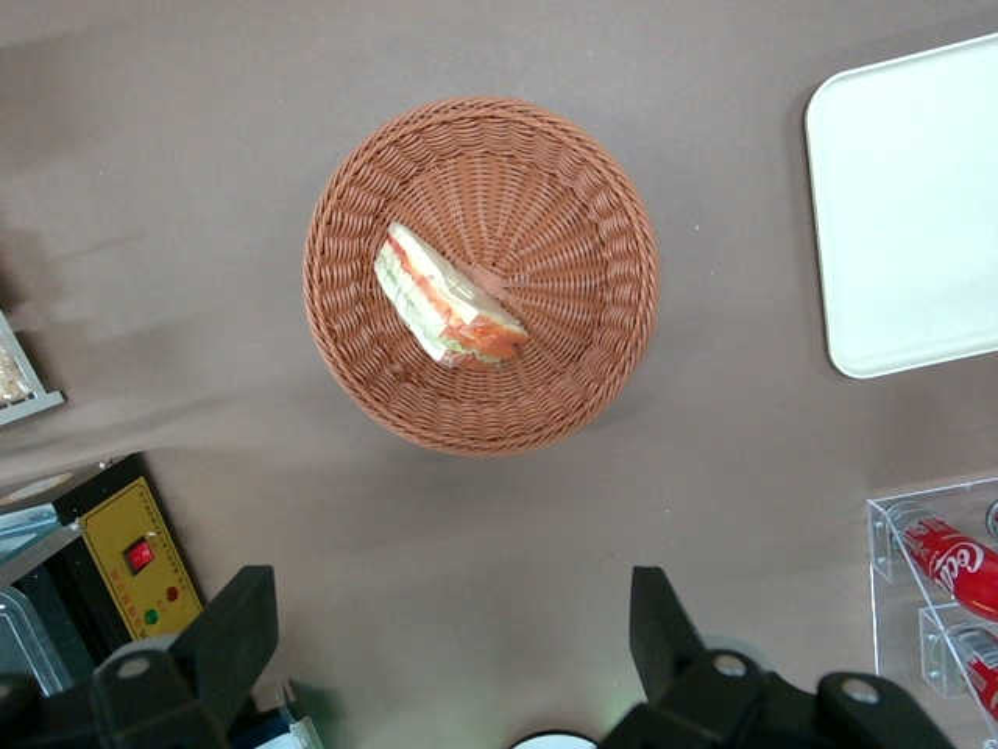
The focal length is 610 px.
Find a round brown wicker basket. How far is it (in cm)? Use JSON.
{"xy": [591, 252], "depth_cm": 52.7}
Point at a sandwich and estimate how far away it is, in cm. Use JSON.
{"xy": [449, 298], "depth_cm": 44.3}
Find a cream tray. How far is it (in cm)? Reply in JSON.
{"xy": [913, 205], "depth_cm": 52.4}
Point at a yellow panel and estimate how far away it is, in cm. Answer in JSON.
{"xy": [139, 562], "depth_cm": 56.0}
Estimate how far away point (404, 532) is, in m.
0.618
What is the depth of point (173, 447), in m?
0.601
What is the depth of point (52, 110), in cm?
52.5
